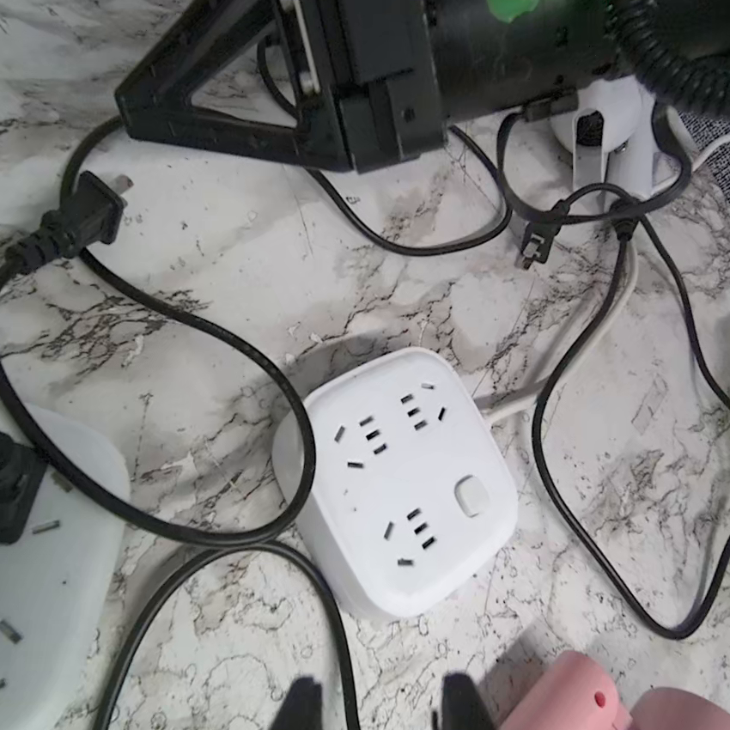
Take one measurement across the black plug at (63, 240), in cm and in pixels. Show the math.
Physical size ≈ 4.0 cm
Edges: (36, 269), (112, 190)
Size in pixels = √((112 - 36)² + (269 - 190)²) = 110 px
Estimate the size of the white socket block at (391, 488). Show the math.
Physical size ≈ 9.8 cm
Edges: (302, 535), (492, 437)
Size in pixels = √((492 - 302)² + (535 - 437)²) = 214 px
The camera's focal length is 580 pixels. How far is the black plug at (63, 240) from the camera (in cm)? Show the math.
Distance from the camera = focal length × physical size / size in pixels = 580 × 4.0 / 110 = 21.1 cm
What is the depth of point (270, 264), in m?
0.28
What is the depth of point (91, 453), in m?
0.19
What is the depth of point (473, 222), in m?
0.36
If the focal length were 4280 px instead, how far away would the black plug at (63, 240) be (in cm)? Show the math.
Distance from the camera = focal length × physical size / size in pixels = 4280 × 4.0 / 110 = 155.6 cm
